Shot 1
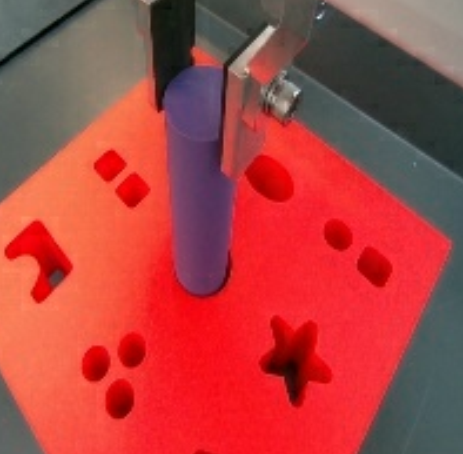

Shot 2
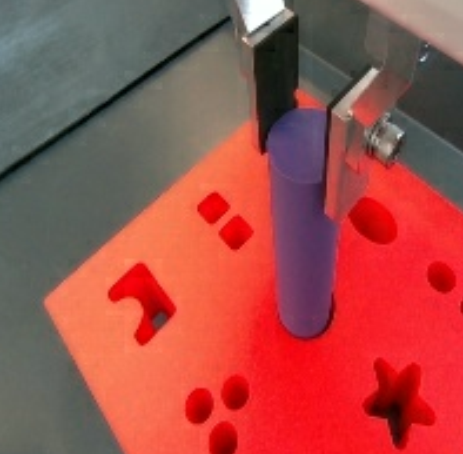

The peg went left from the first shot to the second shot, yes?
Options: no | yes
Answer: no
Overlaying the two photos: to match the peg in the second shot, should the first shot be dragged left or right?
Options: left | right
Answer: right
